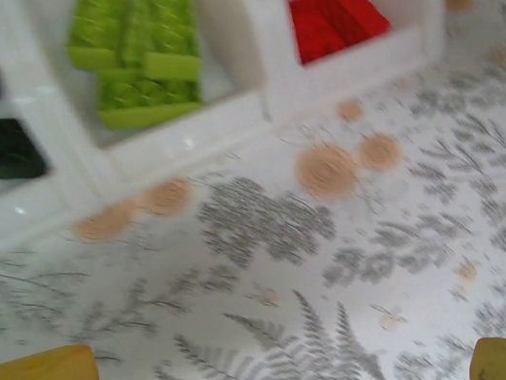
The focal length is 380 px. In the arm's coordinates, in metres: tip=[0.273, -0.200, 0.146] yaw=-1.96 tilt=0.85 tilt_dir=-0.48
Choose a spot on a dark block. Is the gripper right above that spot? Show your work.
Dark block: at (8, 154)
Where the gripper would land: (259, 372)
Offset right in the picture ≈ -0.149 m
Offset up in the picture ≈ 0.117 m
Picture right, in the arm's axes = (cos(yaw), sin(yaw)) = (cos(-1.96), sin(-1.96)) = (-0.379, -0.925)
Picture up, in the arm's axes = (-sin(yaw), cos(yaw)) = (0.925, -0.379)
Move = offset right · picture right + offset up · picture up = -0.149 · (-0.379, -0.925) + 0.117 · (0.925, -0.379) = (0.165, 0.093) m
Goal = tip + move = (0.273, -0.200) + (0.165, 0.093) = (0.438, -0.107) m
Distance to move = √(0.165² + 0.093²) = 0.189 m
Lined up (within 0.02 m)? 0.189 ≥ 0.02, so no
